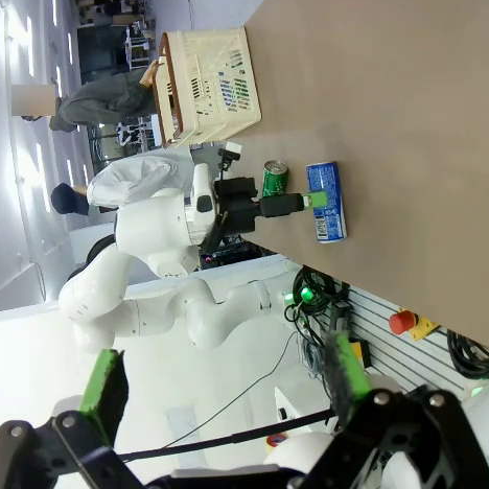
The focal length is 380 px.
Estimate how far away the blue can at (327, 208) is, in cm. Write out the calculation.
Physical size ~ 13.3 cm
Opposite edges: (321, 163), (333, 241)
Apparent size = sqrt((333 - 321)**2 + (241 - 163)**2) = 79 px
Distance = focal length * physical size / apparent size = 380 * 13.3 / 79 = 64.0 cm
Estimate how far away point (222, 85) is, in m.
0.856
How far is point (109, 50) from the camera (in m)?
5.233
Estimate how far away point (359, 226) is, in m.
0.596
